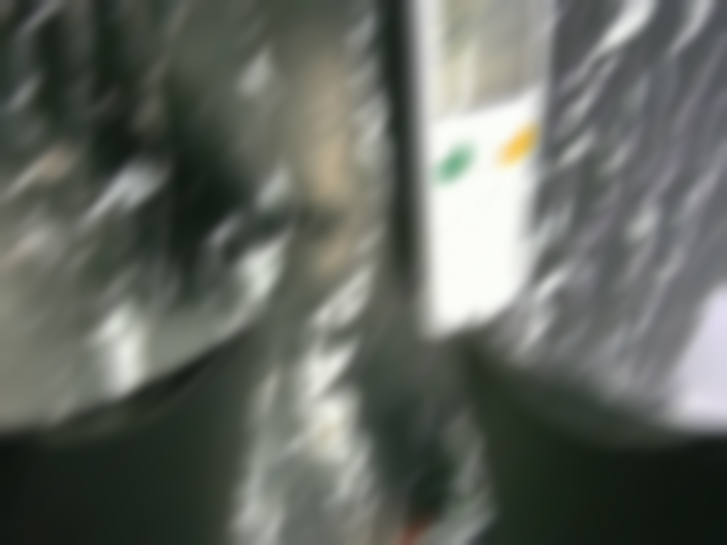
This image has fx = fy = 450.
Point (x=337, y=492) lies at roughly 248 mm from the camera.
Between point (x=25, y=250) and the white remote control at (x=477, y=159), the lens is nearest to point (x=25, y=250).
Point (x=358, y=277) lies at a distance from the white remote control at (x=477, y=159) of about 65 mm.
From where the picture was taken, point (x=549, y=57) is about 174 mm away.
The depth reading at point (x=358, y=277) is 180 mm.
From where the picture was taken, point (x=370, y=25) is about 134 mm away.
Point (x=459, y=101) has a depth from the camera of 153 mm.
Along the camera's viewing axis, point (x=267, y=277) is 158 mm out.
